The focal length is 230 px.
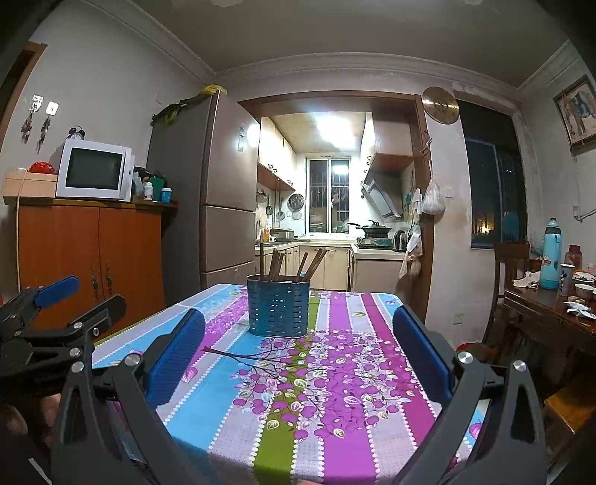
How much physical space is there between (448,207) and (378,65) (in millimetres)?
1350

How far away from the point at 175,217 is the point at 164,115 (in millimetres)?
769

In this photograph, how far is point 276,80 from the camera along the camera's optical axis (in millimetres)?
1643

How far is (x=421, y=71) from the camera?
1.350 m

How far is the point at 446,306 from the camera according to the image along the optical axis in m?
1.481

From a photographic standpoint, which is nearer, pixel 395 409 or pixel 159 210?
pixel 395 409

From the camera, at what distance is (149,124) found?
1203 mm

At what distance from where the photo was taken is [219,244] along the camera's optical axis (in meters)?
1.219

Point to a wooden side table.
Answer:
(551,309)

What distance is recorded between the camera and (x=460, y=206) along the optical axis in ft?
4.661

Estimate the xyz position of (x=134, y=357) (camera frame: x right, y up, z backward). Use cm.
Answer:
(-6.2, -4.2, -6.2)

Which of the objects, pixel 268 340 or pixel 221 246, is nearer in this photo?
pixel 268 340

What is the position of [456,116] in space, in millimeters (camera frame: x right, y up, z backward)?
(1311, 1089, -1340)

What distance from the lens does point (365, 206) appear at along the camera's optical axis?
11.955 ft

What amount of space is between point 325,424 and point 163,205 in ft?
3.854

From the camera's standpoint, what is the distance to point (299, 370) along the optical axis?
0.386 meters

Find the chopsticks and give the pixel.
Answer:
[302, 265]

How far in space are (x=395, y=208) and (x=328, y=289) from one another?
5.441 feet

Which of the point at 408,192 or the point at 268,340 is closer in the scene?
the point at 268,340
